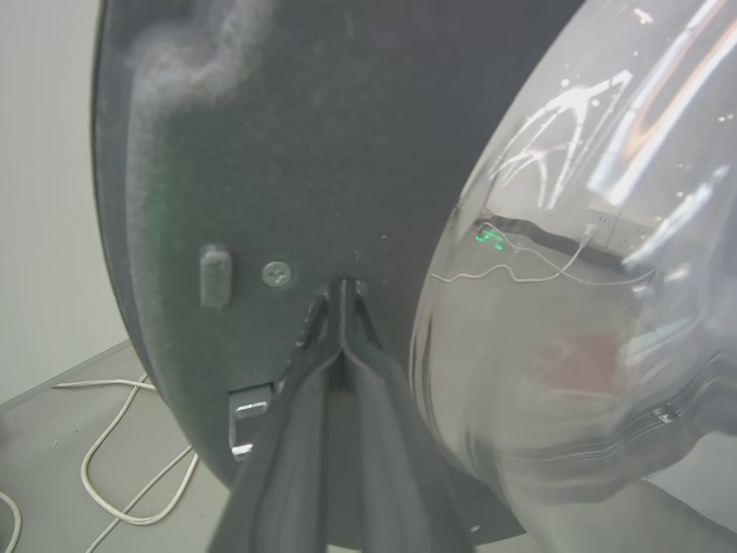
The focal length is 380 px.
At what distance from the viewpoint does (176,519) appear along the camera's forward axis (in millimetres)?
553

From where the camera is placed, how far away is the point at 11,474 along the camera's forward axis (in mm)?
609

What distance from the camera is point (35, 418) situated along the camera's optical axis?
2.297ft

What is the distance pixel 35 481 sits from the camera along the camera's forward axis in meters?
0.601

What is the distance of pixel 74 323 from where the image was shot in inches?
26.63

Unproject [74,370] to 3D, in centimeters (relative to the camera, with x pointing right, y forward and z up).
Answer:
(-58.4, 72.2, -18.8)

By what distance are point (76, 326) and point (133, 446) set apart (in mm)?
247

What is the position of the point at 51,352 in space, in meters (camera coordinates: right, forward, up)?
(-0.589, 0.671, -0.143)

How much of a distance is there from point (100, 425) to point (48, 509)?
0.152 m

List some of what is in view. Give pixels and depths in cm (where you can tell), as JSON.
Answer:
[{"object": "small screw", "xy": [277, 273]}, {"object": "shiny metal latch", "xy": [247, 418]}, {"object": "floor", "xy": [46, 430], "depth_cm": 67.8}, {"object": "white cable", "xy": [86, 460]}]

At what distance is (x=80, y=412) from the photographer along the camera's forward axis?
2.332 feet

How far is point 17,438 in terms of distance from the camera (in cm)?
66.4

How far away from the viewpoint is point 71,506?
1.868ft
